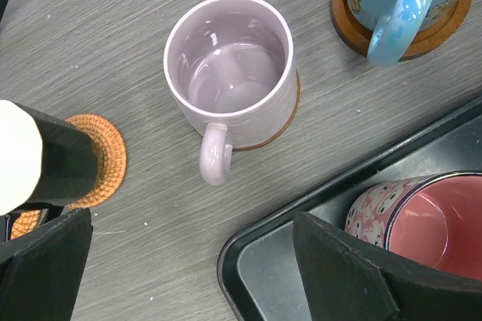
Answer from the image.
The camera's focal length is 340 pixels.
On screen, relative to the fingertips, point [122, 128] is higher.
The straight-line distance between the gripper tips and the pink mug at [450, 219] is 0.231 metres.
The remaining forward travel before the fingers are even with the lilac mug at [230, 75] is 0.195 metres.
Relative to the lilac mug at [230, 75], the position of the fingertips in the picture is lower.
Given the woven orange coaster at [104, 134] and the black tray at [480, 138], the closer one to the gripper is the woven orange coaster.
